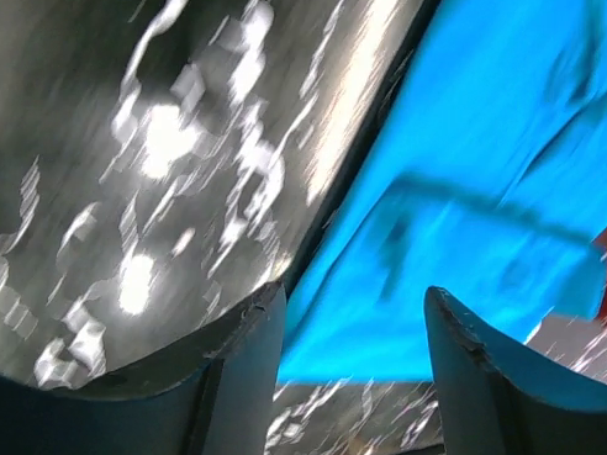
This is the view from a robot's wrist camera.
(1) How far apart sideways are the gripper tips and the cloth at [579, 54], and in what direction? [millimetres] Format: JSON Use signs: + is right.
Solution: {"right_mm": 95}
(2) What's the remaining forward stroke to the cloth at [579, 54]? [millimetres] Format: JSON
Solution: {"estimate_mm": 110}
